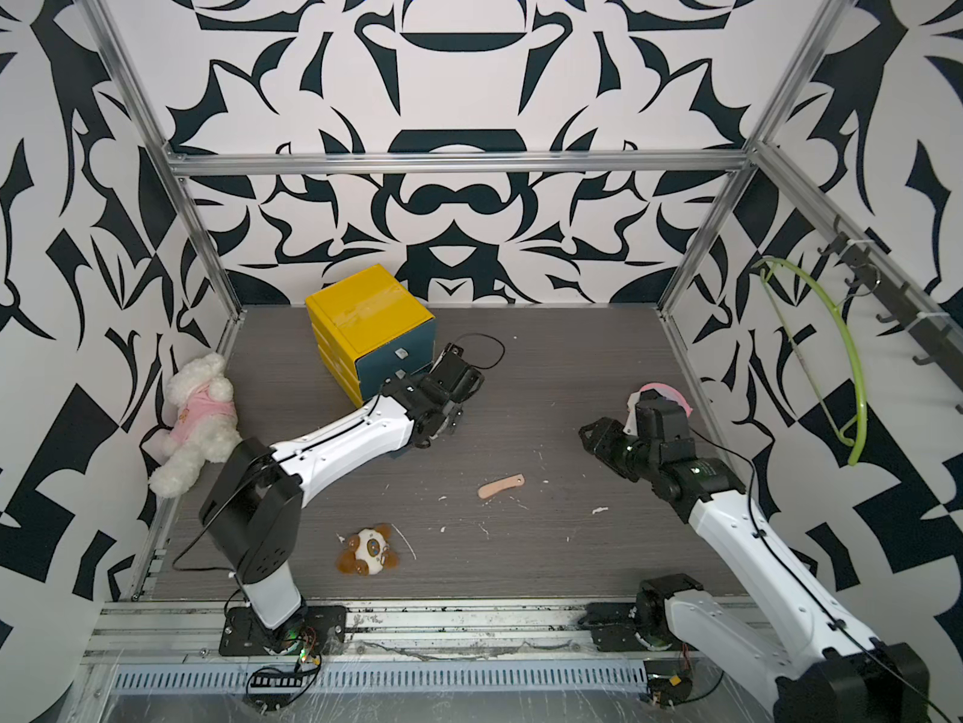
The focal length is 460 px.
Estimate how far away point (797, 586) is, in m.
0.45
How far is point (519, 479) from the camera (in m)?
0.92
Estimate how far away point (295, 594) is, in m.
0.63
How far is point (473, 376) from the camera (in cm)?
68.5
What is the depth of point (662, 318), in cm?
124.4
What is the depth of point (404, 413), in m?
0.59
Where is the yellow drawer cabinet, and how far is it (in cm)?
(350, 322), 85.7 cm
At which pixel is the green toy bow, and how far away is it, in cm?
(857, 444), 67.9 cm
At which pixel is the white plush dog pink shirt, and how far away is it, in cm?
(206, 426), 89.1 cm
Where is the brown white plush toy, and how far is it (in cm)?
(368, 552), 80.7 cm
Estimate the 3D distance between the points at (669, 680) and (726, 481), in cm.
38.4
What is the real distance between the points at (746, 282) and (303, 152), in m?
0.97
